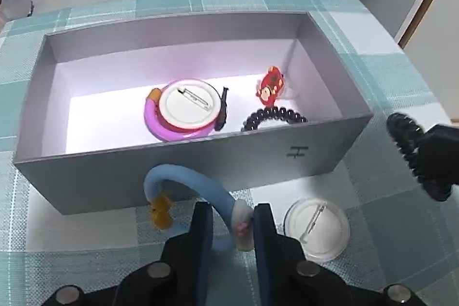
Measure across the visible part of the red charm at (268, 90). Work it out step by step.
Actual span ~ 2.7 cm
Edge pixels: (261, 102), (280, 71)
Span in the image = sqrt((280 - 261)**2 + (102 - 71)**2) = 36 px
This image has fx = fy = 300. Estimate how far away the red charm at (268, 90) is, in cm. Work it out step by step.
Depth = focal length * actual span / span in the image = 300 * 2.7 / 36 = 22.5 cm
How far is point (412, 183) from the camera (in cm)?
19.6
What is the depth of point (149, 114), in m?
0.19
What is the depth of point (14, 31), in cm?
24.4
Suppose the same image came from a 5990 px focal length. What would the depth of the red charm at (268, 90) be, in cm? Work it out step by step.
Depth = focal length * actual span / span in the image = 5990 * 2.7 / 36 = 449.3 cm
